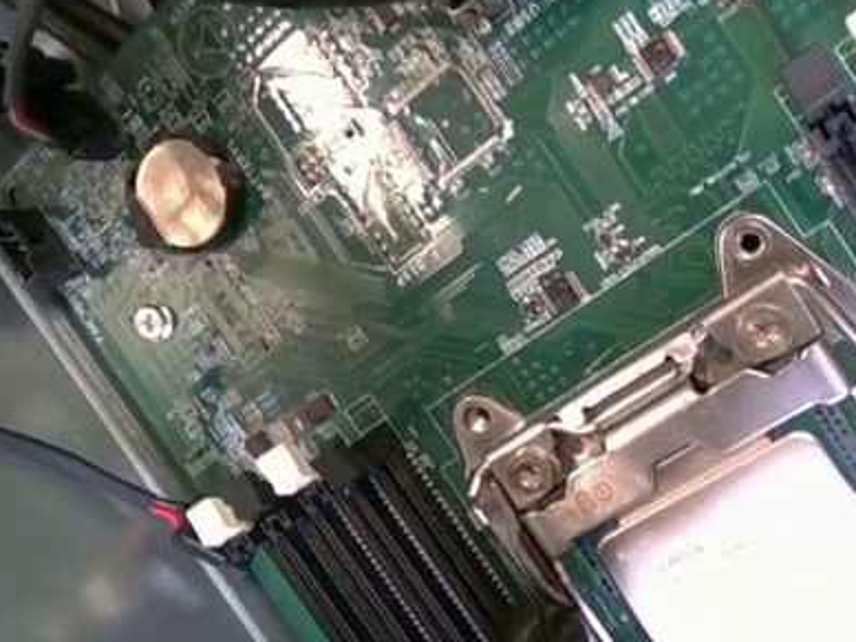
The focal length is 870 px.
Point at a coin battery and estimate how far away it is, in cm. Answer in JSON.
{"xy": [184, 193], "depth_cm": 16.4}
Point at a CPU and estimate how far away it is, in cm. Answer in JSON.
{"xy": [773, 548], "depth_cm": 14.5}
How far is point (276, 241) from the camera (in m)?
0.166
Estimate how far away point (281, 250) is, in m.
0.167
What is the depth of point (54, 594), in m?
0.149
